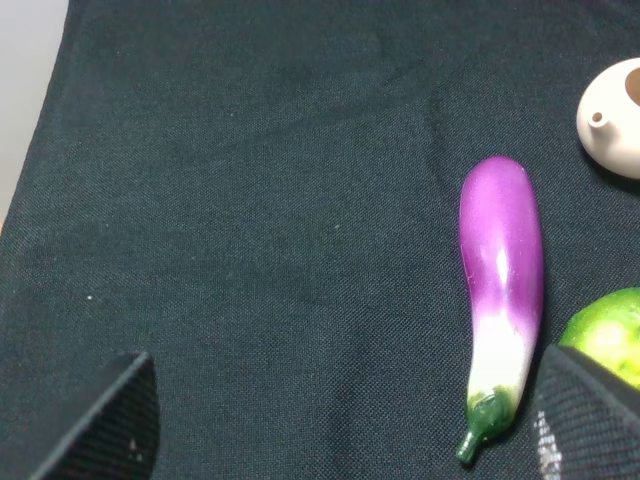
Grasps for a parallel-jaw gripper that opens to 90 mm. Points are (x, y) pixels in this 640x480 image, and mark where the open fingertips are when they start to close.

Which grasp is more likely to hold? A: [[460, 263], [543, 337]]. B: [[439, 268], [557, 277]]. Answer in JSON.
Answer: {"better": "B", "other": "finger_hits_object"}

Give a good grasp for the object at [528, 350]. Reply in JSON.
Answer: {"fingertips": [[445, 294], [555, 304]]}

